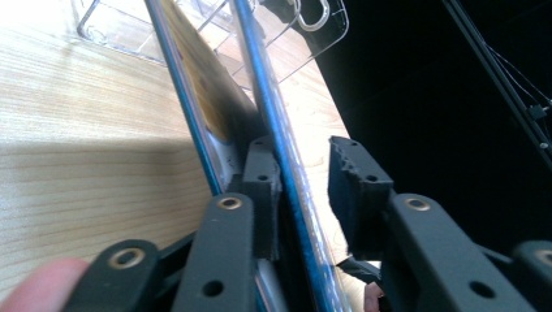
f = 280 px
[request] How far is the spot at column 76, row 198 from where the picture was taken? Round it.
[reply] approx. 16 centimetres
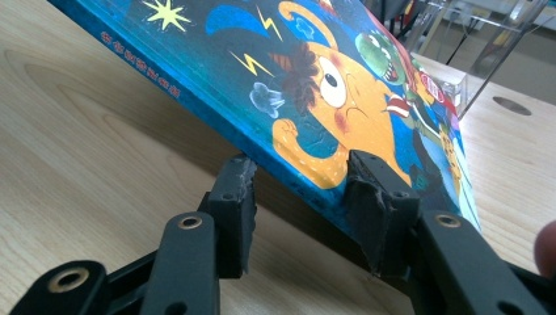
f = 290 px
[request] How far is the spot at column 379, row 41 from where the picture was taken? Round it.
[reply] approx. 21 centimetres
